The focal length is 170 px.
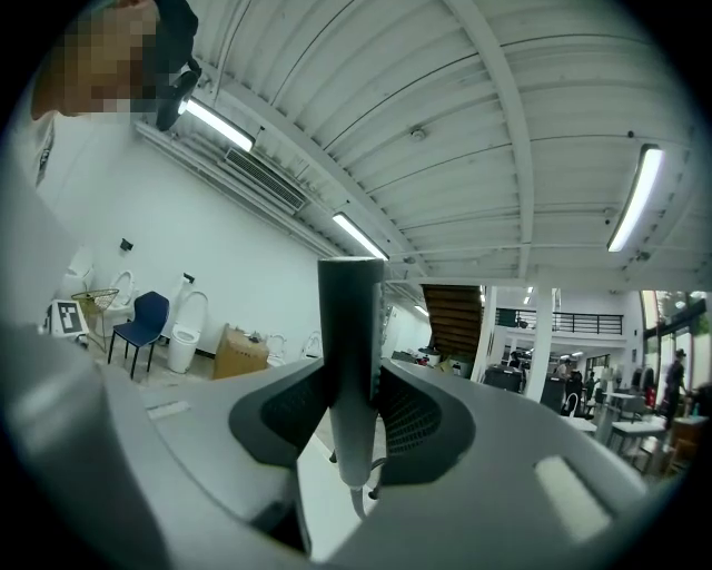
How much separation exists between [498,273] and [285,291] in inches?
147.89

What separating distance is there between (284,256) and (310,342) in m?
1.775

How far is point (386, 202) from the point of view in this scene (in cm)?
202.9

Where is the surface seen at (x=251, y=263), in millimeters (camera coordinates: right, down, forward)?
(-1743, -269, 2564)

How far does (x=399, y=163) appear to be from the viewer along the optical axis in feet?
4.729

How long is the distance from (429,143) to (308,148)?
114.4 centimetres

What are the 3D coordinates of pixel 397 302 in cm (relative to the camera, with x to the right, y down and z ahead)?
(135.3, 73.8, 527.9)

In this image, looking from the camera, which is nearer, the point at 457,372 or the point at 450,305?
the point at 457,372

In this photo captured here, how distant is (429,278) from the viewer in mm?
3220

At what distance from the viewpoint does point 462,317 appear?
11.387ft

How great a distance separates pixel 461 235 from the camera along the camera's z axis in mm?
2071

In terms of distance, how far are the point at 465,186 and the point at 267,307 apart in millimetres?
3313

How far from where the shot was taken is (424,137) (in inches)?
43.31

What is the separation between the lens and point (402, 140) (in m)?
1.216

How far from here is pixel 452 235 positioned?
214.3 cm

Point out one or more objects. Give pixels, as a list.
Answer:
- handle (347, 324)

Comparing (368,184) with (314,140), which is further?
(368,184)

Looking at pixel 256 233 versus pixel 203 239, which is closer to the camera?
pixel 203 239
